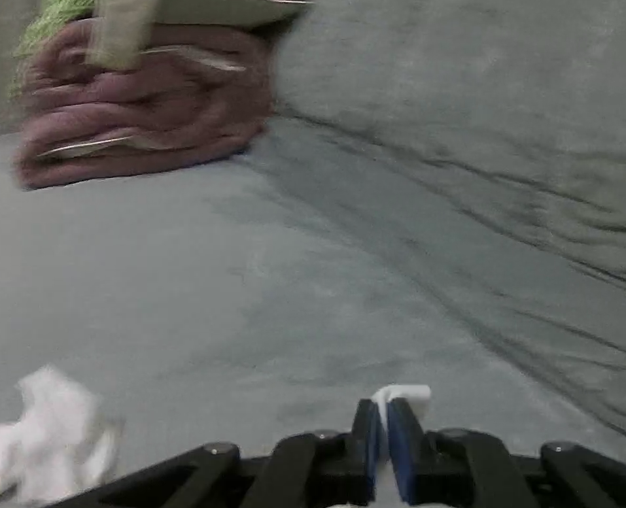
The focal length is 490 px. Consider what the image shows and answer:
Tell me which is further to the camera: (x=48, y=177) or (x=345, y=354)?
(x=48, y=177)

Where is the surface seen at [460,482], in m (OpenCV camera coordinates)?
(0.027, 0.042, 0.079)

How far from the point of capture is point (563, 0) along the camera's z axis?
388mm

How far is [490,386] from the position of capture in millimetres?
323

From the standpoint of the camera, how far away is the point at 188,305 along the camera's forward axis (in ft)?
1.395

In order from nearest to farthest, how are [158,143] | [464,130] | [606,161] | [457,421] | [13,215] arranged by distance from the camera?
[457,421]
[606,161]
[464,130]
[13,215]
[158,143]

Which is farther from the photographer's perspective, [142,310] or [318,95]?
[318,95]

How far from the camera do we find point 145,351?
36.0 centimetres

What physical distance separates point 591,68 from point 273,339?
0.360 metres

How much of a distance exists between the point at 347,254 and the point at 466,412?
0.243 meters

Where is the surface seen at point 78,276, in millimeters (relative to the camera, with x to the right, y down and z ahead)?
(-250, 18, 471)

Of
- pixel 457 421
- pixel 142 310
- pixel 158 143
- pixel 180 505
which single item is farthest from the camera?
pixel 158 143

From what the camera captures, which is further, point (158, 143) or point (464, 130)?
point (158, 143)

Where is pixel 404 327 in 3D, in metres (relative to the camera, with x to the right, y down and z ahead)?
(0.075, 0.060, 0.391)

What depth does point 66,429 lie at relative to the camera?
0.256 metres

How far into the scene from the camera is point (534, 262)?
0.385 m

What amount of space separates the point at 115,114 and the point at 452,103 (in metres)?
0.631

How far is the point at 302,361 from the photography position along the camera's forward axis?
354mm

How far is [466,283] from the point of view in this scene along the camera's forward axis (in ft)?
1.369

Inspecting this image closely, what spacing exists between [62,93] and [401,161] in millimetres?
654

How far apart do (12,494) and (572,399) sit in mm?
382

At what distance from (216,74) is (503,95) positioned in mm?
629

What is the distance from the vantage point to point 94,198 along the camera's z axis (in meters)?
0.707
